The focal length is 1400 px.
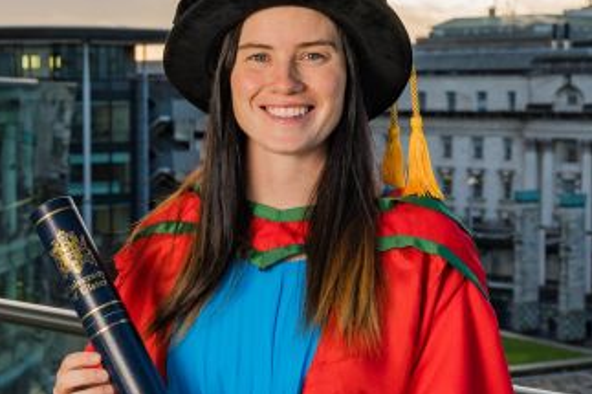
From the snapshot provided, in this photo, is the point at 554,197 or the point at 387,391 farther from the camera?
the point at 554,197

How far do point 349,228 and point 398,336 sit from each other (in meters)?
0.20

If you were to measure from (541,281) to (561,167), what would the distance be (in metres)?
14.8

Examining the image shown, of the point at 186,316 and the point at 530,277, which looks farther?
the point at 530,277

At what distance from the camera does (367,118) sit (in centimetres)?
237

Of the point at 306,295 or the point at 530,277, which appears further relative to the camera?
the point at 530,277

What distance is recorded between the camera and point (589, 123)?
78.1 meters

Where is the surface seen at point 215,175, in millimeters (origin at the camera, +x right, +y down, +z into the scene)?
(-135, -37, 2349)

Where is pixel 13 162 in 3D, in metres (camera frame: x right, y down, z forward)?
(-5.22, -0.64, 25.87)

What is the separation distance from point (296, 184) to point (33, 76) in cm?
5784

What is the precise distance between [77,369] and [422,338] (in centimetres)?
55

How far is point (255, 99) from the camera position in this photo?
229 cm

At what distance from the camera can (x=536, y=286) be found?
64.6 m

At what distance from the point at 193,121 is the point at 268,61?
77.7m

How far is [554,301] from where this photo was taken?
66.1 meters

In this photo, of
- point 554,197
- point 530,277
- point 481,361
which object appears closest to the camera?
point 481,361

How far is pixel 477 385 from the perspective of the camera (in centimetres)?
210

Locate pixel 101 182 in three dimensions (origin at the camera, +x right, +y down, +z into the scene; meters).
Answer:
(-8.03, -0.61, 57.80)

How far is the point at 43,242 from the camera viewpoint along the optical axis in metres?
2.26

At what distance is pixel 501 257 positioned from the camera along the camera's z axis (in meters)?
73.3

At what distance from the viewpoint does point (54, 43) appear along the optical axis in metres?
58.9

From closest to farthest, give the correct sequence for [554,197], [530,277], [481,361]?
[481,361] → [530,277] → [554,197]

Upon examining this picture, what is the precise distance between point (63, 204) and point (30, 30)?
193ft
